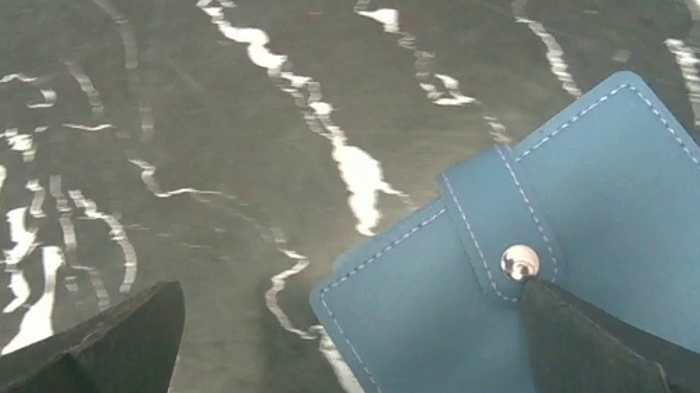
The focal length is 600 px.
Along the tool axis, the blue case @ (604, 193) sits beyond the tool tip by 2.2 centimeters.
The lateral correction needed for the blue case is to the right.
